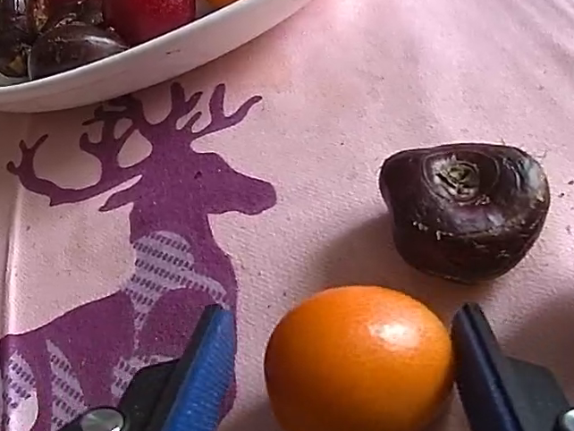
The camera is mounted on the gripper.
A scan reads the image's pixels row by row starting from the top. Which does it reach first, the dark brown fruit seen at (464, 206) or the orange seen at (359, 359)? the dark brown fruit
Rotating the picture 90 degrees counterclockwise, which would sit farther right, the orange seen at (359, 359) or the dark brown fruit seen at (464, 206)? the orange
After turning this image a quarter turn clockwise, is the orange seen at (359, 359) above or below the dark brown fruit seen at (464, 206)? above
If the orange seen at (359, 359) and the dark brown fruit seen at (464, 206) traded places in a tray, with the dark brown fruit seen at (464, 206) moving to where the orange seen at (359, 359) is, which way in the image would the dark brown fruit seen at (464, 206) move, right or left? left
